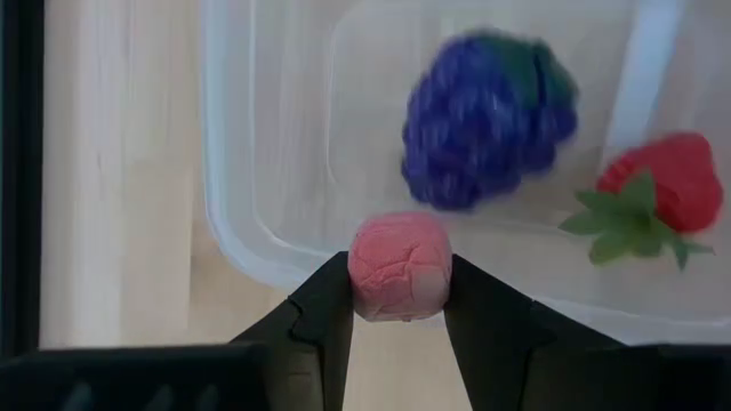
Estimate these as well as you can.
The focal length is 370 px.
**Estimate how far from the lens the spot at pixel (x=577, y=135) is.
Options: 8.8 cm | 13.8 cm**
13.8 cm

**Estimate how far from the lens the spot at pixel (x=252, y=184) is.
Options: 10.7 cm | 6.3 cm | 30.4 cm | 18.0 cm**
18.0 cm

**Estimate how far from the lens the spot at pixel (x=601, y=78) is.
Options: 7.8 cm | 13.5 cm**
13.5 cm

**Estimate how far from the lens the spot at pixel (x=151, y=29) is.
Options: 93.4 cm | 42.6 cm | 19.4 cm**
19.4 cm

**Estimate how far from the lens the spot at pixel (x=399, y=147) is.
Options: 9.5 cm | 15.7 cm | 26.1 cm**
15.7 cm

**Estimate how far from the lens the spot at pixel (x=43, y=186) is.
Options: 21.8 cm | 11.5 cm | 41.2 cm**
21.8 cm

